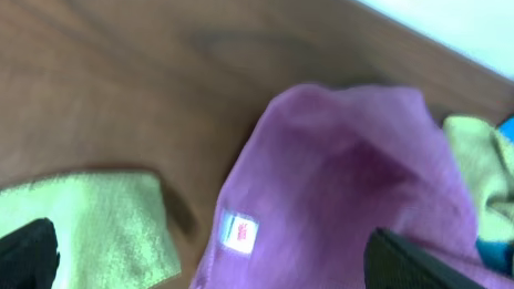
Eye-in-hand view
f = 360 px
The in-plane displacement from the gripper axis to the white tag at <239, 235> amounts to 1.9 cm to the right and 9.5 cm down.
